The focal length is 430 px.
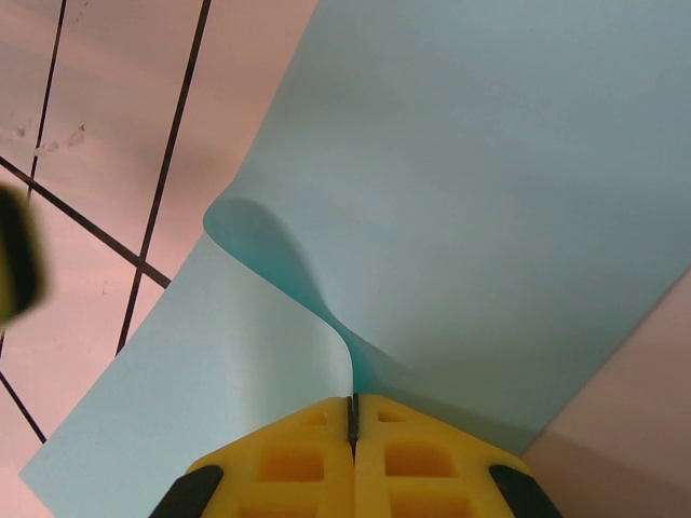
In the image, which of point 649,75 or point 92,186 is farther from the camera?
point 92,186

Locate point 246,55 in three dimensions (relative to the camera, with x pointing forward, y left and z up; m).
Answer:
(0.119, 0.028, 0.058)

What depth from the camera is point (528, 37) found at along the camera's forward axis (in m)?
0.078

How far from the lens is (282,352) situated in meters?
0.110

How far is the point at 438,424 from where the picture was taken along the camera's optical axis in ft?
0.248

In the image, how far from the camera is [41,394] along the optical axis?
0.189 meters

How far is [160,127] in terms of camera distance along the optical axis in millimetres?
141

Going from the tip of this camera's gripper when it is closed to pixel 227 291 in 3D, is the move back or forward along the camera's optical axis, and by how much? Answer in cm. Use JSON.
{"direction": "forward", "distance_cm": 2.9}

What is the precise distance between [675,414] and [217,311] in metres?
0.107

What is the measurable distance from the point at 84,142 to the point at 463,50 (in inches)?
6.06

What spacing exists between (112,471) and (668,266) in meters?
0.180

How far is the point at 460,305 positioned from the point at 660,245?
34mm

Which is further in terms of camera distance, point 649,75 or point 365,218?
point 365,218

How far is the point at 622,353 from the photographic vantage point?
0.228 feet

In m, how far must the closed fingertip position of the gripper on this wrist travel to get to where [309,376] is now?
0.018

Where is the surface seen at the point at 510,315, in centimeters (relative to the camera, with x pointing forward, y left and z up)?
(7.9, -3.1, -1.0)

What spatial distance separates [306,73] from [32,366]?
0.612ft

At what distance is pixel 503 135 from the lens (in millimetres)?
80

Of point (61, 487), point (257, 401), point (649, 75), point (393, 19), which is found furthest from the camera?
point (61, 487)

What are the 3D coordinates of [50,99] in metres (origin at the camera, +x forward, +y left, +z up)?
(0.188, 0.131, 0.073)

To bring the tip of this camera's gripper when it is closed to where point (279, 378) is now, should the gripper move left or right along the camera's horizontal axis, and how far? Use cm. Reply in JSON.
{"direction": "left", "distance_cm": 1.9}

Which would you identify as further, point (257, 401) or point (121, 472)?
point (121, 472)

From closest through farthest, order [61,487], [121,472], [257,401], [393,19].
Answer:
1. [393,19]
2. [257,401]
3. [121,472]
4. [61,487]

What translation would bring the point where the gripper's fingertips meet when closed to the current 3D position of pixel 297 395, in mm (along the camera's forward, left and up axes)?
(14, 14, 1)

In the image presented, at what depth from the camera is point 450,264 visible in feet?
0.281

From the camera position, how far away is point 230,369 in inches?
4.77

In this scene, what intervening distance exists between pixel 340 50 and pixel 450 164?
0.041 meters
